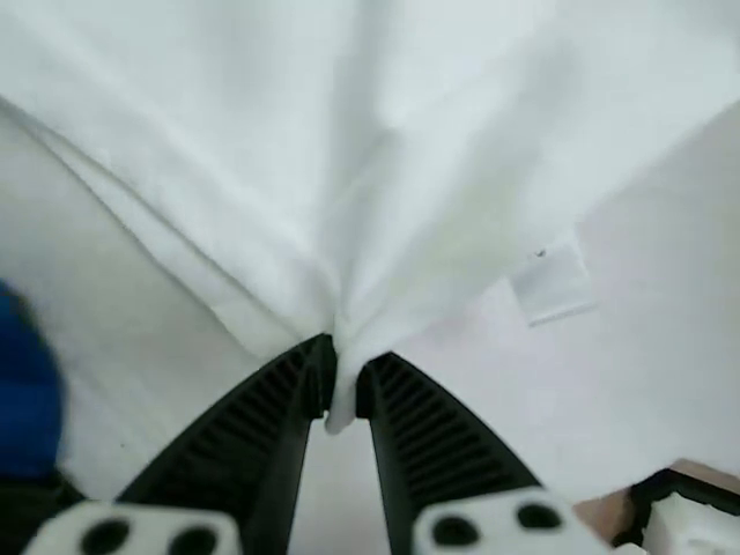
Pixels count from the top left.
The point at (x=391, y=137) is how far from the camera?
Approx. 12.9 cm.
What distance is the point at (x=724, y=61) from the camera at?
Approx. 12.5 cm.
Report the depth value at the point at (x=415, y=291).
Approx. 13.7 cm.
Judging by depth only, is the point at (x=230, y=221) nearer to the viewer than the point at (x=717, y=463)?
Yes.
The point at (x=481, y=370): more than 7 cm from the lens or not?
Yes.
Compute the depth of the point at (x=567, y=420) in camera coordinates.
Approx. 17.1 cm.
